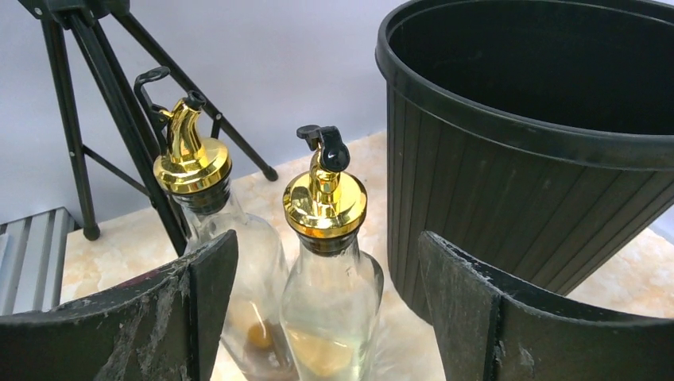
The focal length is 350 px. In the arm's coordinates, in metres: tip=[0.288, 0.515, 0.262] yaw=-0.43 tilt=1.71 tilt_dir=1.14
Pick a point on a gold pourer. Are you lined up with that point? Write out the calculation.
Gold pourer: at (323, 194)
Spot straight below the gripper: (328, 240)
Offset right in the image ≈ -0.001 m
Offset up in the image ≈ -0.002 m
Image right, in the arm's axes = (cos(yaw), sin(yaw)) = (cos(-0.43), sin(-0.43)) = (0.909, -0.417)
Image up, in the arm's axes = (-sin(yaw), cos(yaw)) = (0.417, 0.909)
Move = offset right × image right + offset up × image up = -0.001 × (0.909, -0.417) + (-0.002) × (0.417, 0.909) = (-0.002, -0.001) m
Target = tip + move = (0.288, 0.515) + (-0.002, -0.001) = (0.286, 0.514) m
Length of the move = √((-0.002)² + (-0.001)²) = 0.002 m
Lined up (within 0.02 m)? 0.002 < 0.02, so yes
